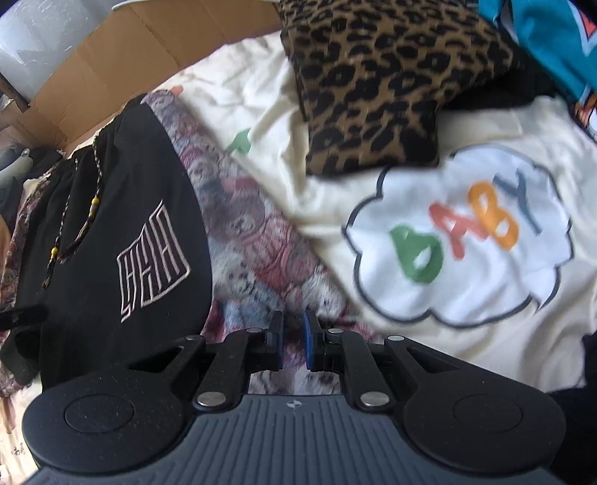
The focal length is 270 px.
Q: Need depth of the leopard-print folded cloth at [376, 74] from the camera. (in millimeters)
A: The leopard-print folded cloth at [376, 74] sits about 173 mm away.
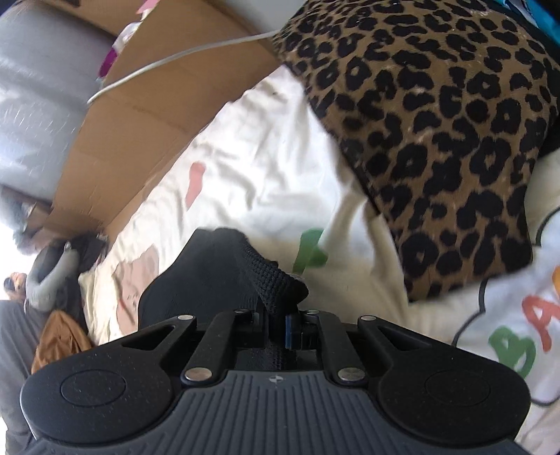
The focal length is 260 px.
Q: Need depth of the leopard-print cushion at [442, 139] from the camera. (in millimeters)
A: The leopard-print cushion at [442, 139] sits about 130 mm away.
